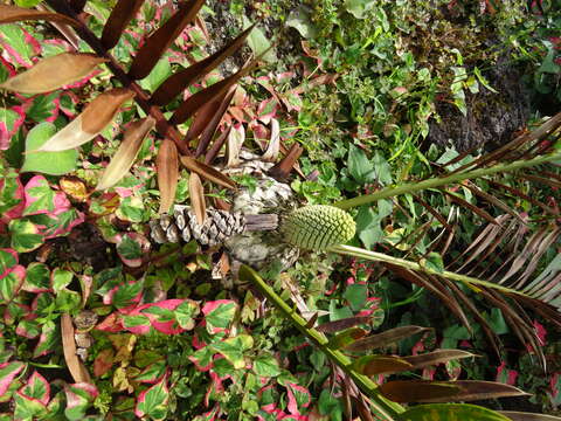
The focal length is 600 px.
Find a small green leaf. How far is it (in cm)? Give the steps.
Location: (47, 157)
Endpoints: (27, 135), (67, 172)
Size in pixels = √((67 - 27)² + (172 - 135)²) = 54 px
True size ≈ 7.3 cm
Depth = focal length · true size / size in pixels = 600 · 7.3 / 54 = 81.1 cm
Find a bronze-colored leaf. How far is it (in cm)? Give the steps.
Location: (445, 391)
Endpoints: (380, 391), (526, 393)
Size in pixels = √((526 - 380)² + (393 - 391)²) = 146 px
True size ≈ 17.0 cm
Depth = focal length · true size / size in pixels = 600 · 17.0 / 146 = 69.9 cm
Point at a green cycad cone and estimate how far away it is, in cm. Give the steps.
Location: (318, 227)
Endpoints: (281, 228), (355, 226)
Size in pixels = √((355 - 281)² + (228 - 226)²) = 74 px
True size ≈ 11.9 cm
Depth = focal length · true size / size in pixels = 600 · 11.9 / 74 = 96.5 cm
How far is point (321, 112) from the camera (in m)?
1.30
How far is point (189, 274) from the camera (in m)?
0.97
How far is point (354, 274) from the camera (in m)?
1.24
